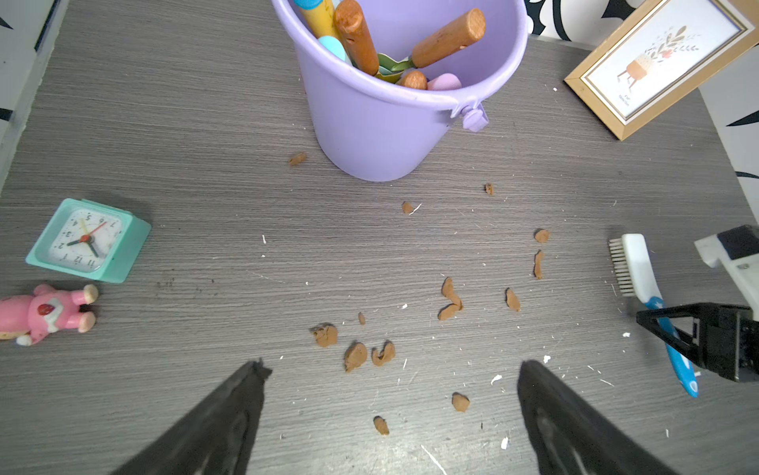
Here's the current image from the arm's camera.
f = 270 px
Based on the wrist camera, what up or down move of the end effector aligns it with the lilac bucket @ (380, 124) (inches)? Answer: 2.5 inches up
Which way is the wooden handle @ (462, 32) from the gripper, left or right? Answer: Right
How far should the hand move laterally to line up with the lilac bucket (inches)? Answer: 0.2 inches to the left
how much further does the gripper need to advance to be level with the lilac bucket
Give it in inches. Answer: 6.2 inches
Along the gripper frame's vertical axis, how far is the wooden handle @ (462, 32) from where the gripper points (inches)? Answer: 4.9 inches up
